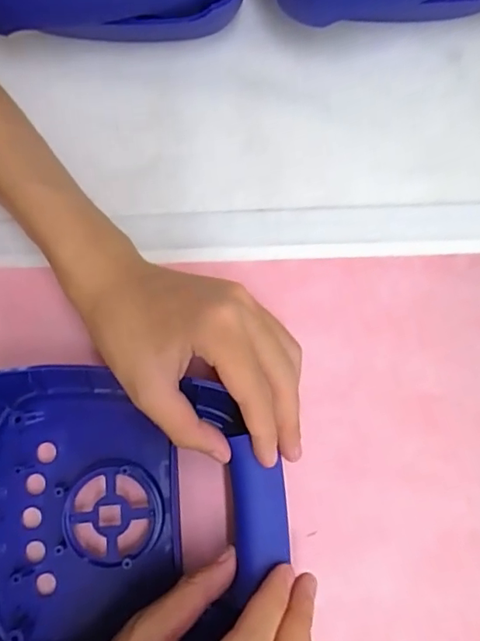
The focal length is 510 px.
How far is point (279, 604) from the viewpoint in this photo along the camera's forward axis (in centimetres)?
25.4

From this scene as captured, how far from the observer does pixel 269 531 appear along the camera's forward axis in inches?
10.93

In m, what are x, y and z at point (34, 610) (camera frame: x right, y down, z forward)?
(-0.117, 0.161, 0.305)

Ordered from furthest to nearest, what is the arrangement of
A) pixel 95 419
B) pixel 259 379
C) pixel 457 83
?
pixel 457 83 → pixel 95 419 → pixel 259 379

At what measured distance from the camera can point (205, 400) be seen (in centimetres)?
27.8

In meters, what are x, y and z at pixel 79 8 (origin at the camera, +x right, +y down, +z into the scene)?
(-0.100, -0.196, 0.299)

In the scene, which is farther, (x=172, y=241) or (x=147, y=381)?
(x=172, y=241)

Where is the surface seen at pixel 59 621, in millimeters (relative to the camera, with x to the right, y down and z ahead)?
(-103, 168, 308)

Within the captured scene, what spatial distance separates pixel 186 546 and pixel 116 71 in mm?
313

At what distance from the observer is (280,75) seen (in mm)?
331

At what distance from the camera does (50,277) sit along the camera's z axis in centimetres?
32.4

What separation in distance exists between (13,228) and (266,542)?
24.2 cm

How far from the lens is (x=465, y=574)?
31.7 cm

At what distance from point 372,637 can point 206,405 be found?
0.166m

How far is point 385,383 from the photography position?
325mm

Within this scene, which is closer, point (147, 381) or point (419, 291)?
point (147, 381)

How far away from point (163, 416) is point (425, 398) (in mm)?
163

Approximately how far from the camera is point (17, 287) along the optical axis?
32.4 centimetres

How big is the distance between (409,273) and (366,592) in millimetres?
190

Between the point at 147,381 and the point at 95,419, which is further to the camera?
the point at 95,419

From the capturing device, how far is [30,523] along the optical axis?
0.308 m

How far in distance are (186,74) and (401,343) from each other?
0.232 meters

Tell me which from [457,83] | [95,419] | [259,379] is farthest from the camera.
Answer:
[457,83]
